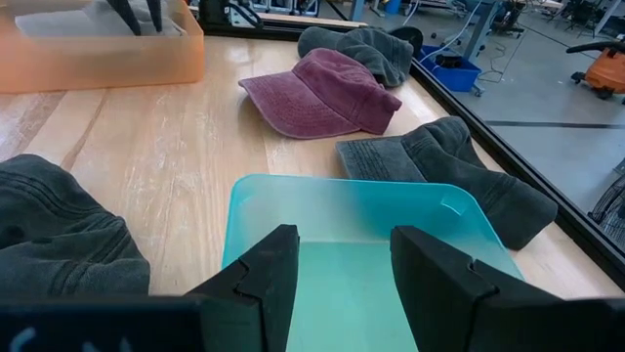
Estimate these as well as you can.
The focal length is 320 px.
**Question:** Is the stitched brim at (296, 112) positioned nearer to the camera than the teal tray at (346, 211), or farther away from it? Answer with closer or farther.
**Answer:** Farther.

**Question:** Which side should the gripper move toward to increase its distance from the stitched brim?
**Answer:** Right.

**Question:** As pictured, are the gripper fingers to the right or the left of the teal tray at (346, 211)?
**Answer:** Left.

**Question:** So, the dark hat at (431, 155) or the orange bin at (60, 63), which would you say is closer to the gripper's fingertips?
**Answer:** The dark hat.

